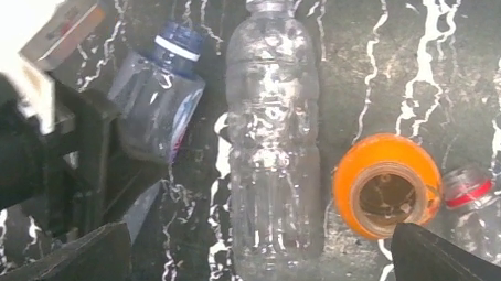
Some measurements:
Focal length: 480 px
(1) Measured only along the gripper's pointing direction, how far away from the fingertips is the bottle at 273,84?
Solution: 182 millimeters
